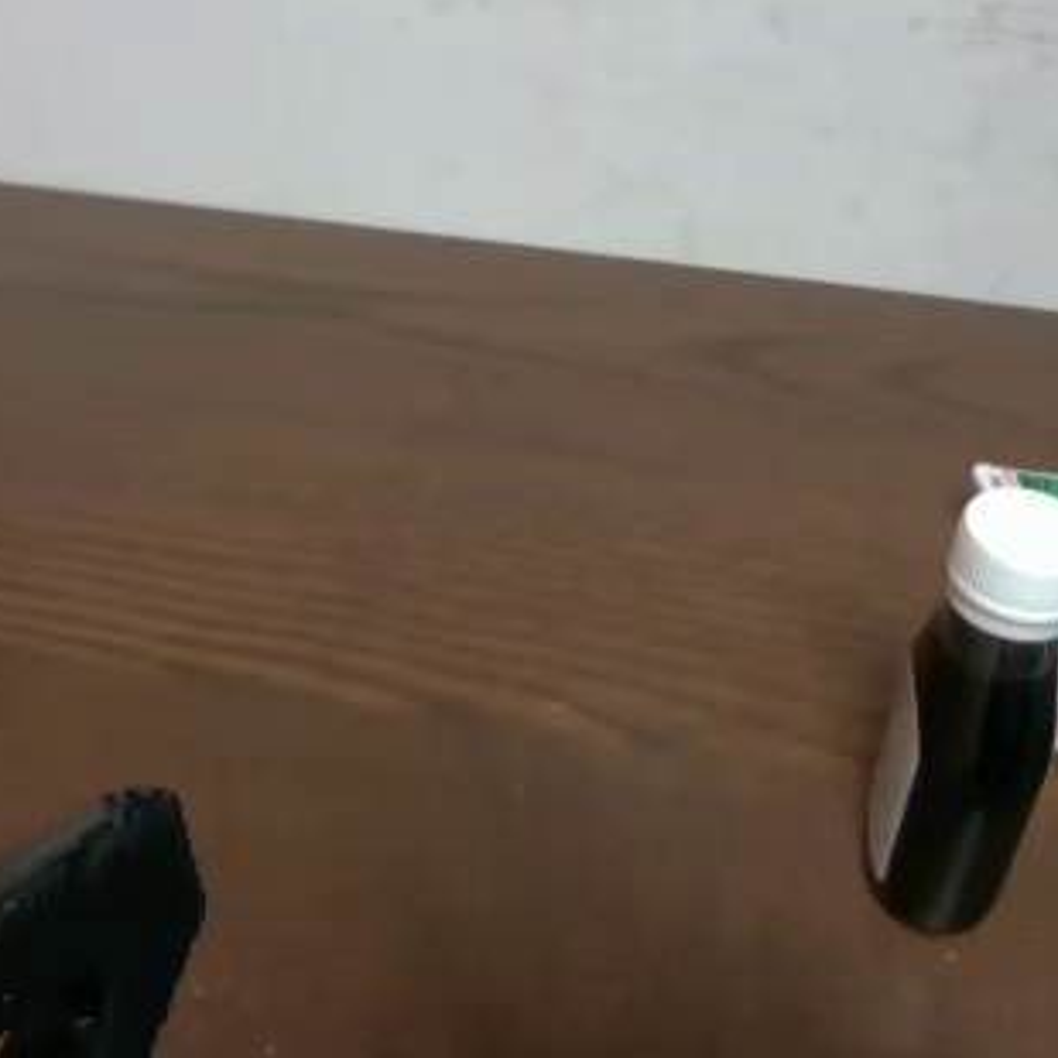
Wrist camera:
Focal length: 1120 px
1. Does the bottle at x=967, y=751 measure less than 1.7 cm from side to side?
No.
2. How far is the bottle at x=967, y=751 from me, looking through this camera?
The bottle at x=967, y=751 sits about 24.7 cm away.
